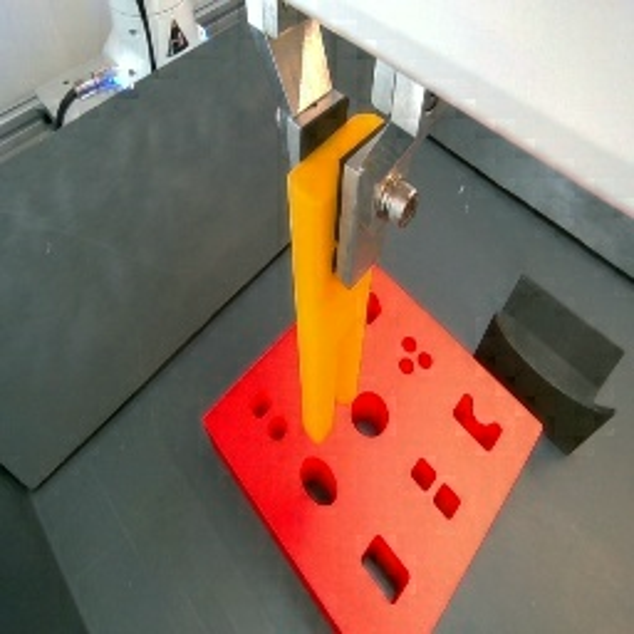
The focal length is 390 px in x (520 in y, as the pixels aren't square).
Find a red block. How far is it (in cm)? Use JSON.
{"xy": [382, 521], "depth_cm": 32.5}
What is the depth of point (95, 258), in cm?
39.7
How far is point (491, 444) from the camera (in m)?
0.370
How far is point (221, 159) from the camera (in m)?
0.463
